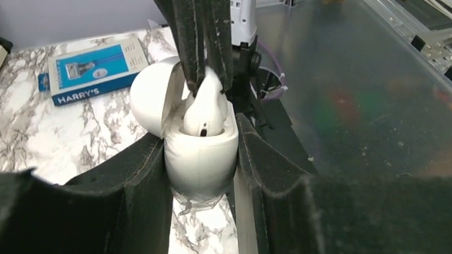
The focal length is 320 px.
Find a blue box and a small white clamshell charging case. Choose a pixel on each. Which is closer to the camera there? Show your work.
Blue box: pixel (87, 73), depth ≈ 62.9 cm
Small white clamshell charging case: pixel (201, 163), depth ≈ 9.4 cm
Comparison: 9.4 < 62.9
Answer: small white clamshell charging case
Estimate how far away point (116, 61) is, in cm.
65.4
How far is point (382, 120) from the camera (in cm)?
60.2
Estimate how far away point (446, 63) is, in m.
0.702
